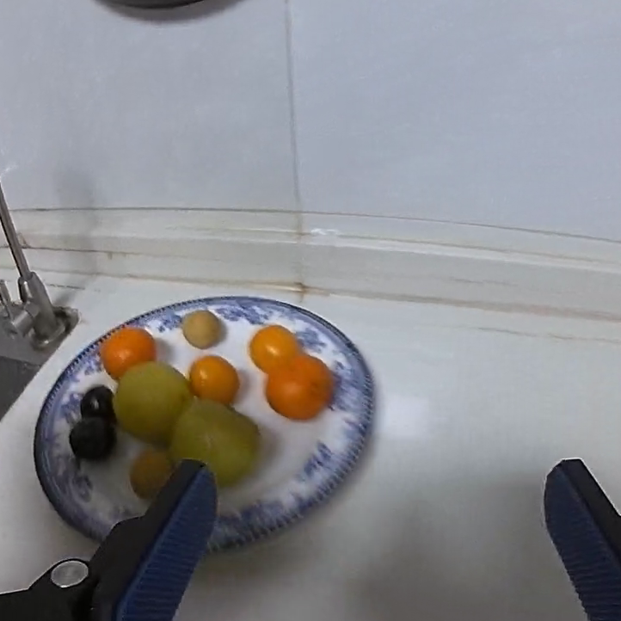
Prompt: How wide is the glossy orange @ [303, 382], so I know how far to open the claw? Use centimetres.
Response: Roughly 3.9 centimetres.

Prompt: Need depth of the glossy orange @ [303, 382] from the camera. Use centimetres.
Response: Roughly 29.8 centimetres.

